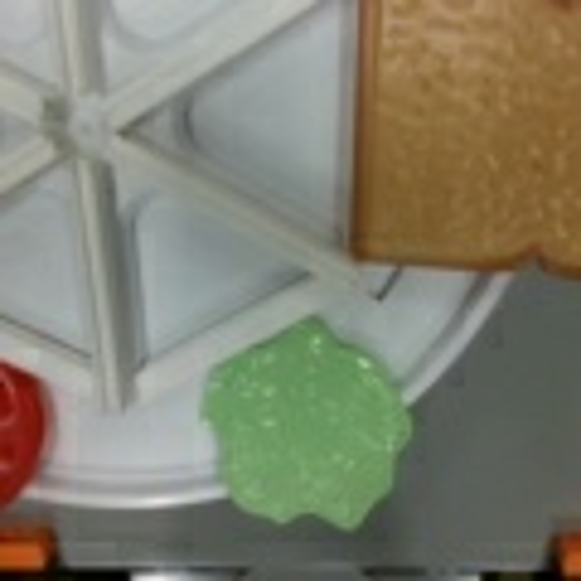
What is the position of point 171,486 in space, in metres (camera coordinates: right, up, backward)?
(-0.052, -0.063, -0.267)

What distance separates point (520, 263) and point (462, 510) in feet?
0.663

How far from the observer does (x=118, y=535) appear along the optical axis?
0.390 meters

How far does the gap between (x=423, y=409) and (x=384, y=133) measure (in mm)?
181

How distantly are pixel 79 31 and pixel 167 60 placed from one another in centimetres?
2.4

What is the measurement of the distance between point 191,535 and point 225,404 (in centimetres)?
16.5

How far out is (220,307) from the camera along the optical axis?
0.801 ft

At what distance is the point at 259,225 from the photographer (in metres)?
0.213

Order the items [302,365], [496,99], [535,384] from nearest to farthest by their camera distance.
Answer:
[496,99], [302,365], [535,384]

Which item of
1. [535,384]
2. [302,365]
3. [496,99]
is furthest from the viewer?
[535,384]

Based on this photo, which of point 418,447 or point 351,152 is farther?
point 418,447

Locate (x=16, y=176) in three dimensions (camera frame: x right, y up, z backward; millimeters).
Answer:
(-84, 39, -211)

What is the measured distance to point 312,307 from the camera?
9.31 inches

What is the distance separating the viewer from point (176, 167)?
0.692 feet

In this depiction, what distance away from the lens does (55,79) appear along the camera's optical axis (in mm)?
206

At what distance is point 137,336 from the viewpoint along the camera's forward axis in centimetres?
24.5

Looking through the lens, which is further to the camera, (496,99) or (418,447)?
(418,447)

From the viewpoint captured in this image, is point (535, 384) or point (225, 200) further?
point (535, 384)

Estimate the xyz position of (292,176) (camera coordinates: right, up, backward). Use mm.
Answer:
(-7, 43, -227)

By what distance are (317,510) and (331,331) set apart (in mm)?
64

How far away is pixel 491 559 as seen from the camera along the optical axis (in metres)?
0.393

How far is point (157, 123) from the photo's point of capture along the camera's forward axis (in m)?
0.215
